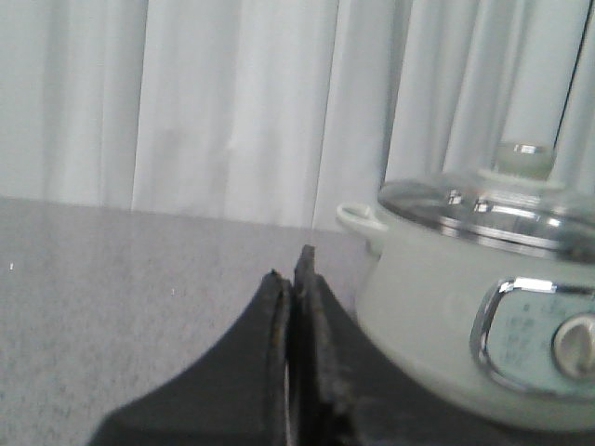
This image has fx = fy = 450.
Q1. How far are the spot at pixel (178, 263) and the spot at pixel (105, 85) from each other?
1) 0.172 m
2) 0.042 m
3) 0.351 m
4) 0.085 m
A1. 3

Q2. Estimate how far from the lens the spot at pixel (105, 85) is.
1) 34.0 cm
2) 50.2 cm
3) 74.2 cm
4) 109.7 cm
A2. 3

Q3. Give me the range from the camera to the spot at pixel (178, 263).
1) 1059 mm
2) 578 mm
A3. 2

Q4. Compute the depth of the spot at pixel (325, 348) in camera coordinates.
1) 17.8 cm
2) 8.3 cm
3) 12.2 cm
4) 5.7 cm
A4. 2

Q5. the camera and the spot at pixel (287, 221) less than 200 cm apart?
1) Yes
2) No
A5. 1

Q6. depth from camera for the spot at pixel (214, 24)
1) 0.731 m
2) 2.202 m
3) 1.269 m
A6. 1

